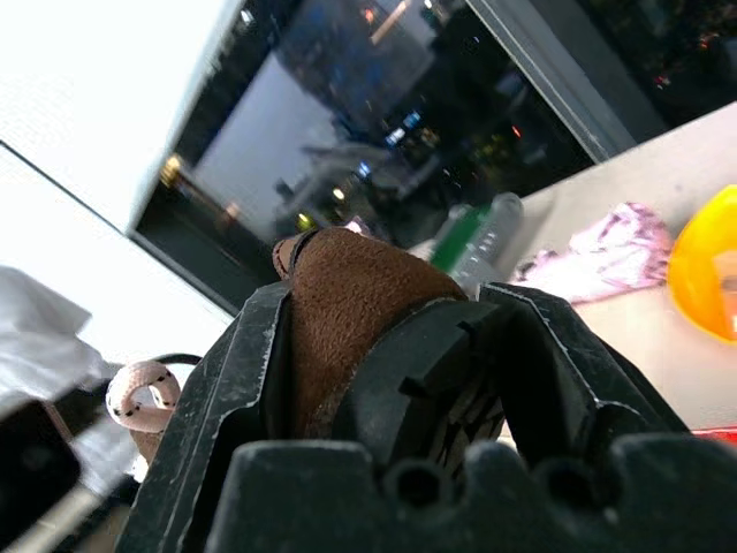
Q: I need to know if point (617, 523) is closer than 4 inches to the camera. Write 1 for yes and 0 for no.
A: 1
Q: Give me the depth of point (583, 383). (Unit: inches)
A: 2.4
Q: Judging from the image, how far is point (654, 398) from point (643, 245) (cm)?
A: 40.9
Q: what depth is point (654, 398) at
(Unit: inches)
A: 2.4
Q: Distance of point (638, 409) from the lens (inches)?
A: 2.4
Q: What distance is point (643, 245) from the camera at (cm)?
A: 40.8
